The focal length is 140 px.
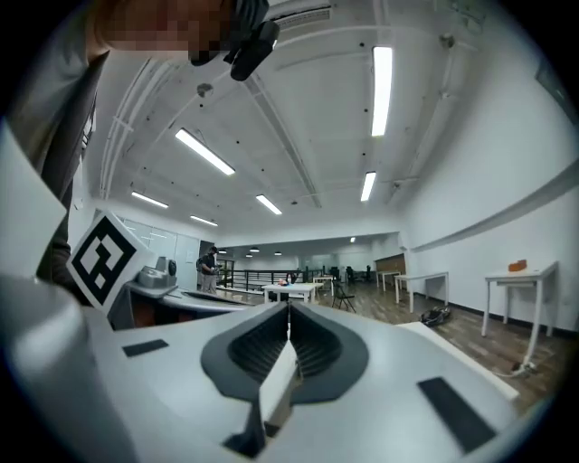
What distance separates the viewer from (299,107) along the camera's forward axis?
169.5 centimetres

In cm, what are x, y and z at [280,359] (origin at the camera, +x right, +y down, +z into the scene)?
(-3.8, 43.0, 37.5)

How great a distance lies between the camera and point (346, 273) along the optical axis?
18.280 feet

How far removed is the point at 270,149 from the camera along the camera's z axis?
269.4cm

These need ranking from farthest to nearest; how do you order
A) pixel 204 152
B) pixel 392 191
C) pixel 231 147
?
1. pixel 392 191
2. pixel 231 147
3. pixel 204 152

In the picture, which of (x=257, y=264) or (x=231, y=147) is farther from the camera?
(x=257, y=264)

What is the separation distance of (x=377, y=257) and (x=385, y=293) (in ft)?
5.17

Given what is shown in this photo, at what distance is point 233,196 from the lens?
4542 millimetres

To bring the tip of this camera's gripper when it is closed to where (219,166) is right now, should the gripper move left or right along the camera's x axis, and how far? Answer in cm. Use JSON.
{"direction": "left", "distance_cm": 127.7}

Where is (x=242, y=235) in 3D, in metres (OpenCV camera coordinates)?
(-2.063, 0.032, 5.696)

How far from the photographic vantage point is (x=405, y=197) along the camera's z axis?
131.45 inches

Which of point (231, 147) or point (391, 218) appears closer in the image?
point (231, 147)

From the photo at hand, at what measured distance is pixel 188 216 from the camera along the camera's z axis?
507.5 cm

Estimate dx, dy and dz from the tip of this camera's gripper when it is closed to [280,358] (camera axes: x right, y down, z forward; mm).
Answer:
(-31, 379, 274)

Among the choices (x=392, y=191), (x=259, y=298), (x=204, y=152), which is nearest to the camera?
(x=204, y=152)

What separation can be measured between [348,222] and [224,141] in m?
4.23

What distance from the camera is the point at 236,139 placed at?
2.38m

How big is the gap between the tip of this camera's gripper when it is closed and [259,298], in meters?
4.92

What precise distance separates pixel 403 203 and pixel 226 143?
16.789 feet

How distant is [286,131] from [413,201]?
3.63 metres

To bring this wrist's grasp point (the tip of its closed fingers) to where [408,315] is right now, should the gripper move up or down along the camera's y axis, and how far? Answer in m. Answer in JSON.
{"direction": "down", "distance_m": 1.501}

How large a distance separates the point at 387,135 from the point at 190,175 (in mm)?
4911

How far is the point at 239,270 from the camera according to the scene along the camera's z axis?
549.7cm

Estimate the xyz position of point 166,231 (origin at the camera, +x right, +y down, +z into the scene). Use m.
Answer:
(-4.739, -0.147, 4.181)

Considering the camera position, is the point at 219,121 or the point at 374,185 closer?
the point at 219,121

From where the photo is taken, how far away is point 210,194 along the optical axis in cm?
434.1

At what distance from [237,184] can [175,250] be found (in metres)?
3.61
